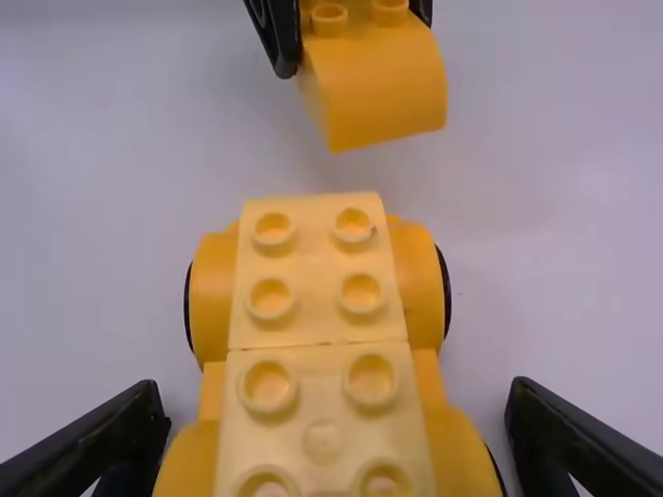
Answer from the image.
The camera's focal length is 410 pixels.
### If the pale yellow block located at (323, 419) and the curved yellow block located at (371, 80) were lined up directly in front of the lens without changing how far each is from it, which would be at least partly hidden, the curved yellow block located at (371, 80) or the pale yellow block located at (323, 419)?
the curved yellow block

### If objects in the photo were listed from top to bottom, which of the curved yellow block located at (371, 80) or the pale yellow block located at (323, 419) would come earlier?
the curved yellow block

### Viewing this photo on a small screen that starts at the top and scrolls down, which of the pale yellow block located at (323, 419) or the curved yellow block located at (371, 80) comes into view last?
the pale yellow block

